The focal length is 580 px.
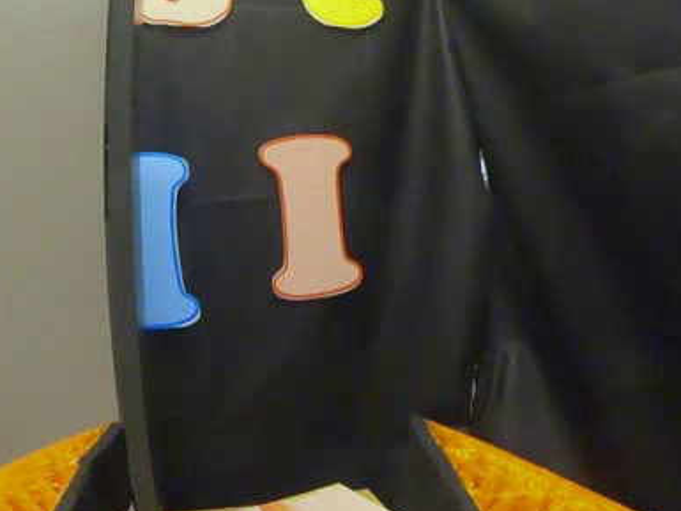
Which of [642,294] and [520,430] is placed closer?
[642,294]

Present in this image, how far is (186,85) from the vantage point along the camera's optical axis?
889mm

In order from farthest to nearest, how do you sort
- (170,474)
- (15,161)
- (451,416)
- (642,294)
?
1. (451,416)
2. (170,474)
3. (642,294)
4. (15,161)

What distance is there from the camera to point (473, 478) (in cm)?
11.7

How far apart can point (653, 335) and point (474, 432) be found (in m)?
0.482

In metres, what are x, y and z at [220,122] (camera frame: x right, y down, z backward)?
(-0.202, -0.254, -0.916)

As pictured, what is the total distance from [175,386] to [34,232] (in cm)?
65.1

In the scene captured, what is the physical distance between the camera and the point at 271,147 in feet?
3.127

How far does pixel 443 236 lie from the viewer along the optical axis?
1.053 metres

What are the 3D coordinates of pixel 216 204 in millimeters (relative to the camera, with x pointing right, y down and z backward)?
(-206, -96, -922)

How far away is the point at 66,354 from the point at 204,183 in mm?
609

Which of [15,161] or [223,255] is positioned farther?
[223,255]

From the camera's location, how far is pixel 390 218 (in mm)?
1053

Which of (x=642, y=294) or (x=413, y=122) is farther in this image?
(x=413, y=122)

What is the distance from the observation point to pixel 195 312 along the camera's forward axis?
0.910m

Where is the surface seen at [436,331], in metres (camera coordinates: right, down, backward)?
(0.183, 0.165, -1.057)

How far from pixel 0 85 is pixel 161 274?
60.2 cm

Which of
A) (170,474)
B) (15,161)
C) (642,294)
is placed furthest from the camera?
(170,474)

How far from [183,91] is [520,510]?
0.921 meters

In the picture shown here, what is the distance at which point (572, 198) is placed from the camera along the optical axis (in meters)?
0.830

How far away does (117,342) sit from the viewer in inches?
14.11

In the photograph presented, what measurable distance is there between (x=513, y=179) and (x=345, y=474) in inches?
27.77

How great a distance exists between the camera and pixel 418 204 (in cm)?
105.2
